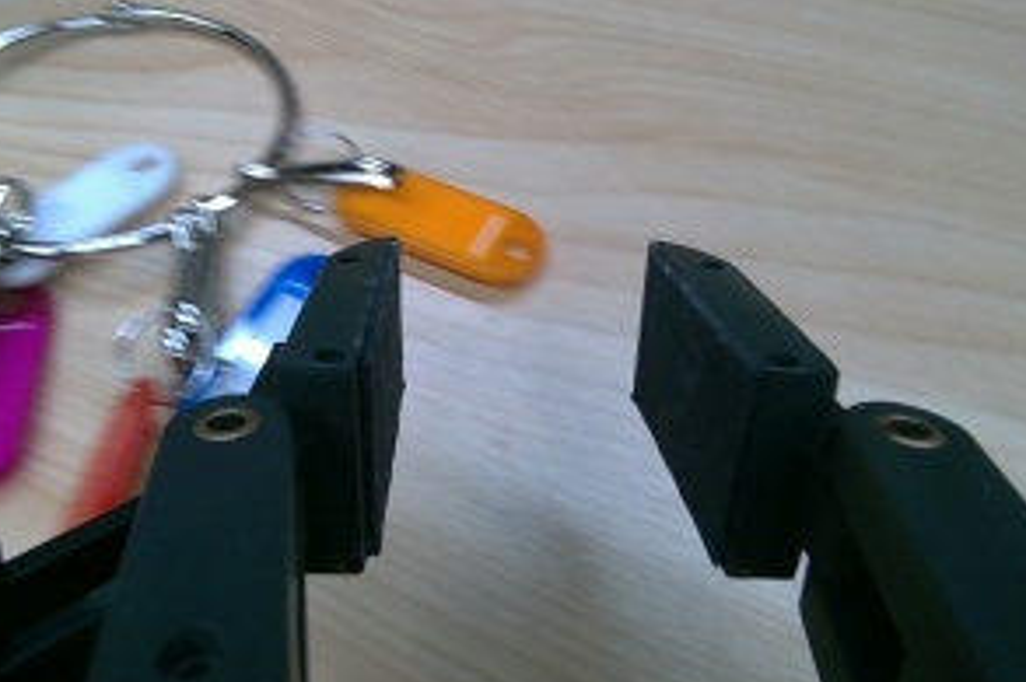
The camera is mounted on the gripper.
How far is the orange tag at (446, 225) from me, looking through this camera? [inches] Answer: About 6.3 in.
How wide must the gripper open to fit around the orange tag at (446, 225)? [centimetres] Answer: My estimate is 1.8 cm.
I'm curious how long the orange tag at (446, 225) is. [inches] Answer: I'd put the orange tag at (446, 225) at 1.8 in.
